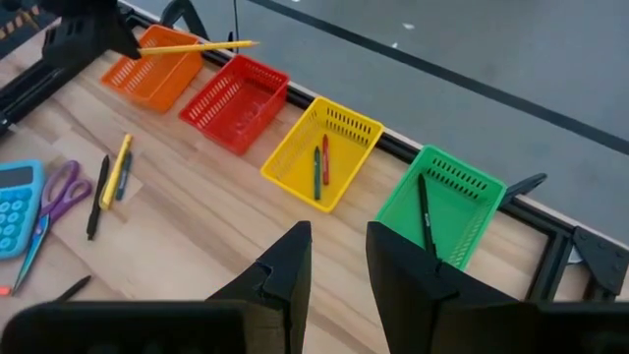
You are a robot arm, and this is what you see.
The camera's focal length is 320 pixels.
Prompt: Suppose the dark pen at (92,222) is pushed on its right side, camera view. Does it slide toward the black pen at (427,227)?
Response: no

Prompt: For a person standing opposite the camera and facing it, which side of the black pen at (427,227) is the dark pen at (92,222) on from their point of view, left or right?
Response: right

